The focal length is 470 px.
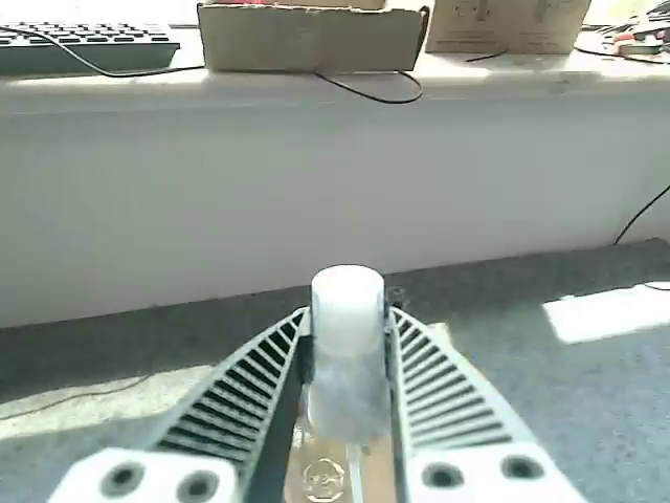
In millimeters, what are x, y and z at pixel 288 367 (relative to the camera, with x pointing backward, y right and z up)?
(-112, -11, -28)

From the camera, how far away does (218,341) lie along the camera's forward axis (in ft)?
1.673

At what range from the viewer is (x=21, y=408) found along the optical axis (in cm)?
43.0

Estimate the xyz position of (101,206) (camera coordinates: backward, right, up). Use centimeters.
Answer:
(-46.0, -22.6, 4.2)

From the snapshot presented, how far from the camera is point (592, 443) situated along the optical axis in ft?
1.424

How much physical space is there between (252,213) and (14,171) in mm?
218

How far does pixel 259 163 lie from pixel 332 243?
0.137 meters

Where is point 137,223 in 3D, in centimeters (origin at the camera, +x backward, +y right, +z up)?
(-48.0, -19.9, 2.7)

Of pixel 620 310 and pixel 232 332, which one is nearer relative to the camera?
pixel 232 332

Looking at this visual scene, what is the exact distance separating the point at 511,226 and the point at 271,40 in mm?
406

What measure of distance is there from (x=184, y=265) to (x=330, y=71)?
0.264m

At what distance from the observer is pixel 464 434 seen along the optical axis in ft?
0.282

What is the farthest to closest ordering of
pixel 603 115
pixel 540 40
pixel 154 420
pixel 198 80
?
1. pixel 603 115
2. pixel 540 40
3. pixel 154 420
4. pixel 198 80

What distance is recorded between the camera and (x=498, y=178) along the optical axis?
57.9 centimetres

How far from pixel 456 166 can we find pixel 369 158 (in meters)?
0.112

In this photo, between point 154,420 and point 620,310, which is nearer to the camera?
point 154,420

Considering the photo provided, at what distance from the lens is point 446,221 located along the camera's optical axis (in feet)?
1.957

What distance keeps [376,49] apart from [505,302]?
1.159 feet

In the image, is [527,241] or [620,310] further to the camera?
[527,241]

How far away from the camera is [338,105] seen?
46.9 centimetres

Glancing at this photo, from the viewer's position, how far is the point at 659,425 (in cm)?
45.4

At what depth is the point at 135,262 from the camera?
50.4 centimetres

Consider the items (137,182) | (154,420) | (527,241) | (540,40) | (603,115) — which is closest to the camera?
(154,420)
